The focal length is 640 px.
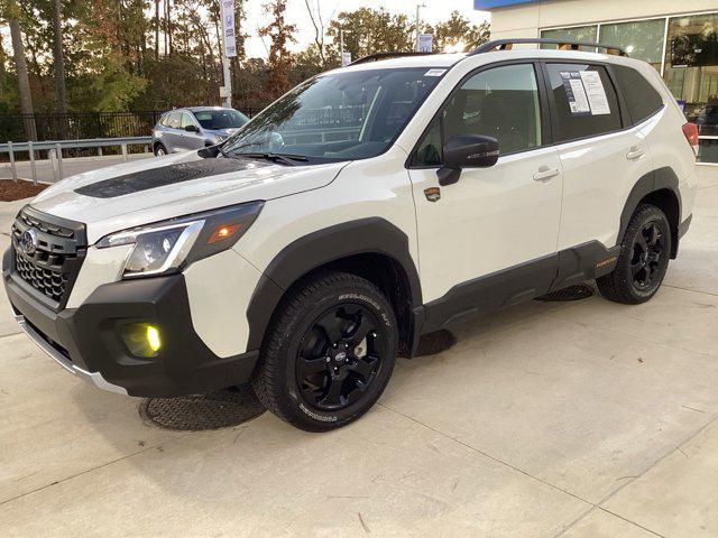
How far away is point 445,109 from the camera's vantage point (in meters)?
3.38

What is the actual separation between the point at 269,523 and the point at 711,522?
5.50 ft

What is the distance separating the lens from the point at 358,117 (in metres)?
3.58

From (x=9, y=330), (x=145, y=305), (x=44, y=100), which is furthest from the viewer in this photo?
(x=44, y=100)

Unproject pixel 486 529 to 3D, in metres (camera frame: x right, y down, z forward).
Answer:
(0.48, 0.98, 2.39)

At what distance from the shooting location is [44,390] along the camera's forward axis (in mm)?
3664

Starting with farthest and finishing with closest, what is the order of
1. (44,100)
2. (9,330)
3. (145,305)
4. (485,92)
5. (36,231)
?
(44,100) → (9,330) → (485,92) → (36,231) → (145,305)

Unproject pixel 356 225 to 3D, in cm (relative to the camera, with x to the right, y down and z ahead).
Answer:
(-1, -20, 294)

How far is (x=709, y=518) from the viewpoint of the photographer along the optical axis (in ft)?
7.93

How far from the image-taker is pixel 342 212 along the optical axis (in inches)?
115

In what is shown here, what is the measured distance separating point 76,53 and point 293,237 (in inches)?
1487

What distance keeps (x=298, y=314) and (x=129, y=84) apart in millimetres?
34879

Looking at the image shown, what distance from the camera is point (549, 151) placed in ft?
12.5

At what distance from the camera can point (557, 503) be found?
253cm

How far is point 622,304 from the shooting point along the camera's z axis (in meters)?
4.83

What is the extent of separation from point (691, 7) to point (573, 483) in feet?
44.3

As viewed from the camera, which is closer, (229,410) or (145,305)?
(145,305)

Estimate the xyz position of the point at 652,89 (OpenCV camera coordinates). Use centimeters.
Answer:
(218, -134, 473)

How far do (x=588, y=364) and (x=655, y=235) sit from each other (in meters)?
1.48

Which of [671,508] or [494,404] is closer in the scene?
[671,508]

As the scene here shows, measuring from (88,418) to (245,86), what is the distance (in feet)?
124

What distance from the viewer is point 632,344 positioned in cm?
410

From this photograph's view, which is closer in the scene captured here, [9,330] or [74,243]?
[74,243]
